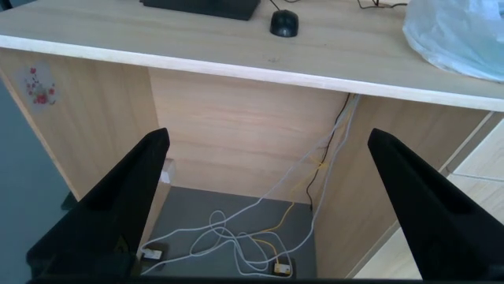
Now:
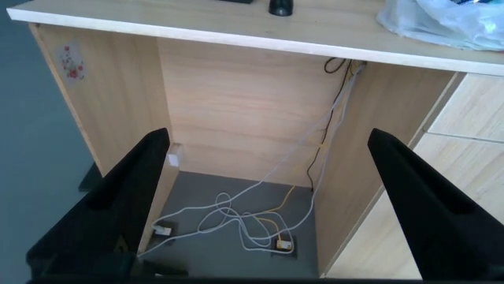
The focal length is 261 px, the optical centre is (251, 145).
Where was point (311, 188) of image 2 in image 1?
[310, 206]
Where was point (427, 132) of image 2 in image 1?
[452, 173]
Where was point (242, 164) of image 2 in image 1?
[238, 181]
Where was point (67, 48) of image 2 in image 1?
[33, 70]
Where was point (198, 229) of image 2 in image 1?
[190, 251]
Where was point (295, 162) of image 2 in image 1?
[294, 179]
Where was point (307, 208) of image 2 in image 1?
[306, 228]
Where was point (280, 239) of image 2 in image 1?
[278, 262]
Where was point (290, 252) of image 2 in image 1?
[289, 277]
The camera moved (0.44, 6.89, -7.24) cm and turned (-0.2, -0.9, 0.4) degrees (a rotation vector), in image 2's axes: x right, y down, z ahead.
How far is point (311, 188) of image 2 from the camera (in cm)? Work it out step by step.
Same point in image 1: (310, 206)
Lens distortion: small
Without the rotation = (310, 206) rotated by (0.2, 0.9, -0.4) degrees = (315, 205)
Shift in y = 205 − 188 = 17 px
Pixels from centre = 205 − 145 = 60 px
Depth = (focal length × move down − pixels from centre × move ahead) / shift = (261 × 6.89 − 60 × (-7.24)) / 17 = (1798.29 − (-434.4)) / 17 = 2232.69 / 17 = 131.3 cm
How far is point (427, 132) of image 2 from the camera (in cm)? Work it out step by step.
Same point in image 1: (452, 173)
Lens distortion: small
Without the rotation = (452, 173) rotated by (0.2, 0.9, -0.4) degrees = (459, 171)
Shift in y = 171 − 132 = 39 px
Pixels from centre = 171 − 145 = 26 px
Depth = (focal length × move down − pixels from centre × move ahead) / shift = (261 × 6.89 − 26 × (-7.24)) / 39 = (1798.29 − (-188.24)) / 39 = 1986.53 / 39 = 50.9 cm
